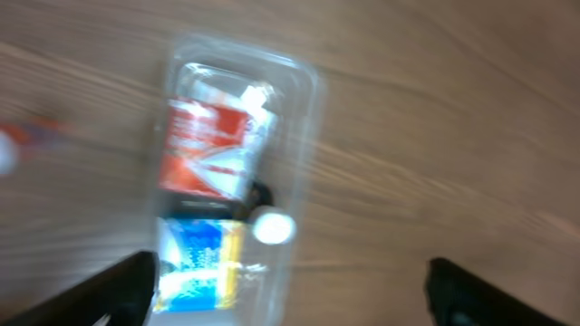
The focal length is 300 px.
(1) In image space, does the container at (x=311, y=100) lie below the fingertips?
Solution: No.
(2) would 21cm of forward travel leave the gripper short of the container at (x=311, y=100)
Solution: Yes.
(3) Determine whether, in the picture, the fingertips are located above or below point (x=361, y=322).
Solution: Above.
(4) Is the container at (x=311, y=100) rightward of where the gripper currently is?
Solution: Yes.
